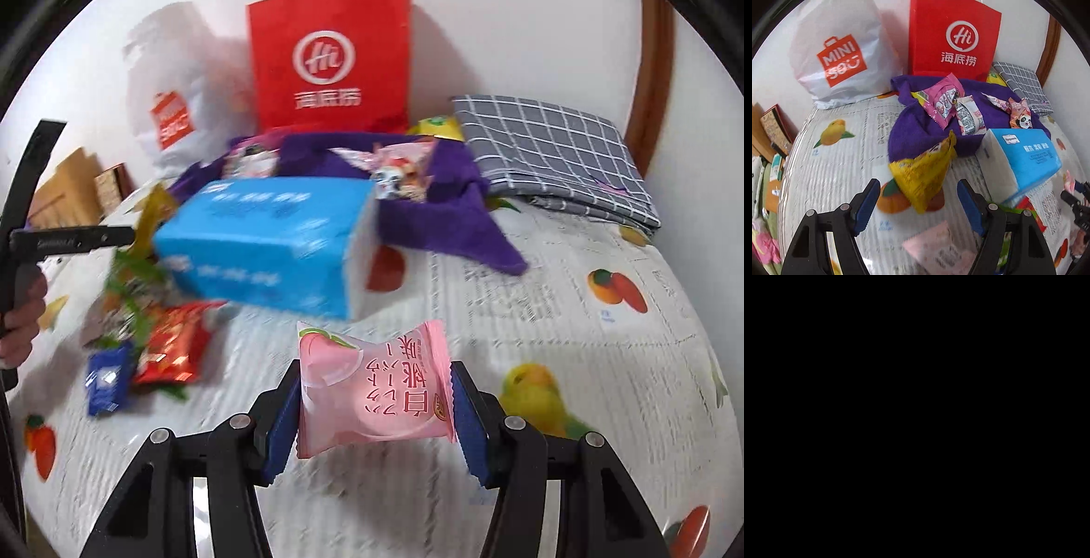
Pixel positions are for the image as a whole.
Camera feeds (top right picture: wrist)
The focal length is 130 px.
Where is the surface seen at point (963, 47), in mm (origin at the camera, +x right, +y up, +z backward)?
(108, 238, -229)

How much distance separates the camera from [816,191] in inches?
5.32

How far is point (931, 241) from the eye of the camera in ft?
0.343

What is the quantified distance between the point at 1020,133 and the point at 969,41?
24.3 cm

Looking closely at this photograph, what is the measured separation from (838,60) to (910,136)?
21.4cm

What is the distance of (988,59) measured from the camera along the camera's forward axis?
0.842 ft

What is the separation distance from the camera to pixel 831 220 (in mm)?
60

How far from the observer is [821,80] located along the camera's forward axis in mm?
189

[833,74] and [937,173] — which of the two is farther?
[833,74]

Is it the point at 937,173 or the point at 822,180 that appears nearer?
the point at 937,173

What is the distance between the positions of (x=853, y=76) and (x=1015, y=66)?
0.576m

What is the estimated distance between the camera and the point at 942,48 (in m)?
0.234

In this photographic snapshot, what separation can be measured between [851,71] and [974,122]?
0.246 metres

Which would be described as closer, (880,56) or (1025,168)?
(1025,168)

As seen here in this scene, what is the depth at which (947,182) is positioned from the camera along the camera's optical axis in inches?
6.34

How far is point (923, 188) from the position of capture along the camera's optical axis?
12.5 centimetres

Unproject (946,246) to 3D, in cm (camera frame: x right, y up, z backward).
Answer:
(2.8, -9.6, -9.5)
